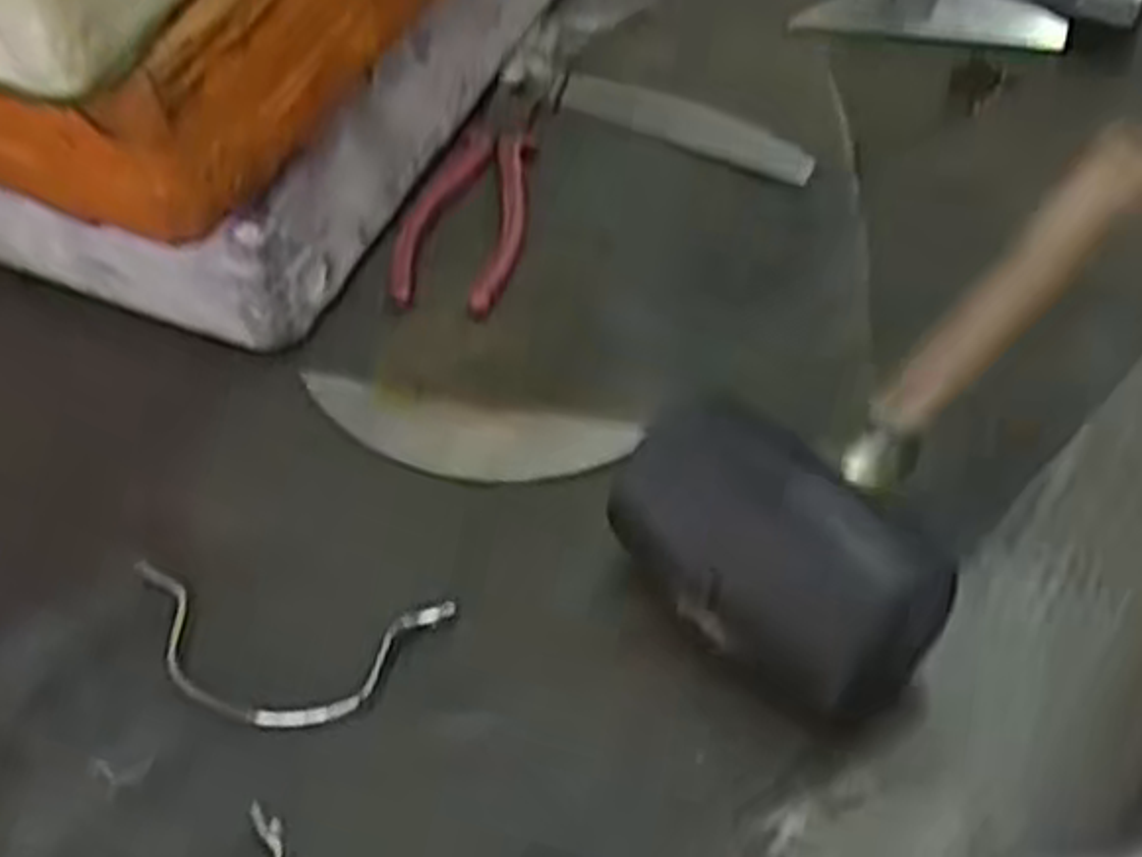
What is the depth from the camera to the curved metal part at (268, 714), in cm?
52.8
